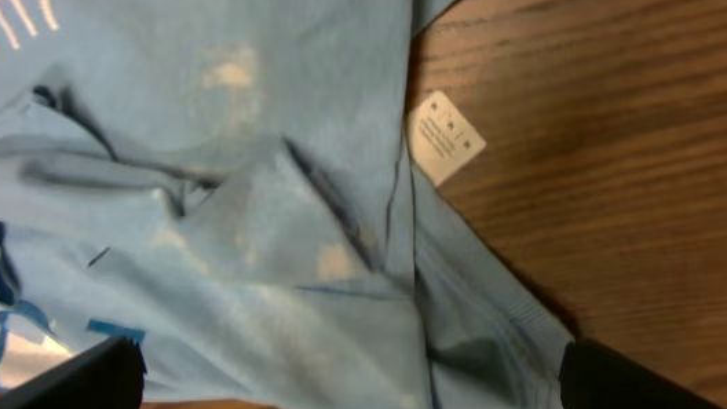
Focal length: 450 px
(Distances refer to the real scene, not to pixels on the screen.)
**Please estimate how far the spot at (x=552, y=342) lies from the spot at (x=26, y=185). Reply in plain English.**
Approximately 20.2cm.

**Please estimate how far the spot at (x=203, y=225) lies from the spot at (x=602, y=405). Reply in plain English.**
Approximately 11.8cm.

**Please estimate how far the spot at (x=128, y=81) lies from the spot at (x=474, y=196). Reply in plain English.**
Approximately 13.2cm.

**closest to cam between the spot at (x=602, y=405) and the spot at (x=552, y=342)? Reply in plain English.**
the spot at (x=602, y=405)

**What's the range from the camera to the spot at (x=128, y=81)? Reply in plain English.**
Maybe 15.9cm.

**Give the depth of the spot at (x=386, y=156) relative to the camera. Reply in plain English.**
Looks like 14.8cm.

**Give the depth of the spot at (x=26, y=185) relative to the camera. Reply in plain English.**
Approximately 16.4cm.

**How far does the camera sit from the spot at (x=203, y=225)? Reply in plain English.**
14.5cm, roughly.

